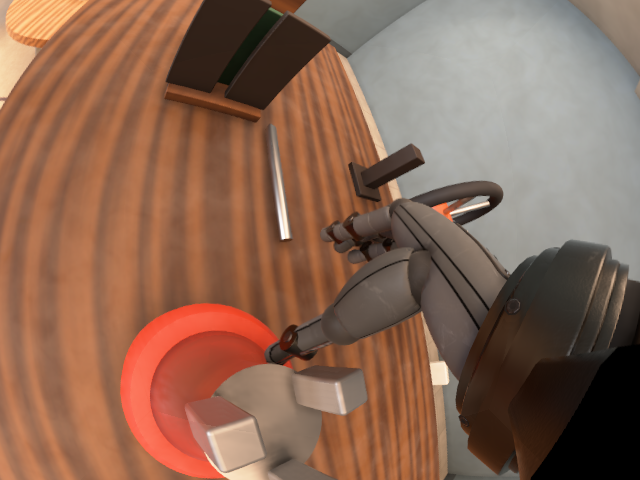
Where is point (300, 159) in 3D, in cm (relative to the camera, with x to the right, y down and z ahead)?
(-3.0, -12.4, 37.0)

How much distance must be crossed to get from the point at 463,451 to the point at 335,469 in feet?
9.879

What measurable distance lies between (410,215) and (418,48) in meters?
3.520

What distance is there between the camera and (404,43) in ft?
8.156

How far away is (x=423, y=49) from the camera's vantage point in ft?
7.553

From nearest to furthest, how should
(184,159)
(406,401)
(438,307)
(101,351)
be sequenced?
(438,307) < (101,351) < (184,159) < (406,401)

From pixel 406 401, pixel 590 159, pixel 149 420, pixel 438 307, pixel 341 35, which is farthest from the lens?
pixel 341 35

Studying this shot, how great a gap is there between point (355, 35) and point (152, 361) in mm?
4141

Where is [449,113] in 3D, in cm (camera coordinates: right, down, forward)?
(137.0, -133.9, 217.1)

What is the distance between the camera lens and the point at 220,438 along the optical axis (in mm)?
47

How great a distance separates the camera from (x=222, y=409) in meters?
0.062

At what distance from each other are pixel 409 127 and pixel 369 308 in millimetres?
2956

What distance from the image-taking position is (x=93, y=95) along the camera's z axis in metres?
0.167

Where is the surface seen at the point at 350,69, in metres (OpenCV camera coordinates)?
(0.454, -2.539, 3.113)

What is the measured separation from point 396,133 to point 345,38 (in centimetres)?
181.1

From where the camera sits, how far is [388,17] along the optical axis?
2.485 m

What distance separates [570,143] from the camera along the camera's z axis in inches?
50.44

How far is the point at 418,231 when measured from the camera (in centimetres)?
8.7

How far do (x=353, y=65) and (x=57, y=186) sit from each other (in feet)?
13.258

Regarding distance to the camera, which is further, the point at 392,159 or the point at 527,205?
the point at 527,205

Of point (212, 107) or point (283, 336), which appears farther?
point (212, 107)

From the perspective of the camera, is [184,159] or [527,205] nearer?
[184,159]

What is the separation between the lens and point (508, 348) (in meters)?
0.036
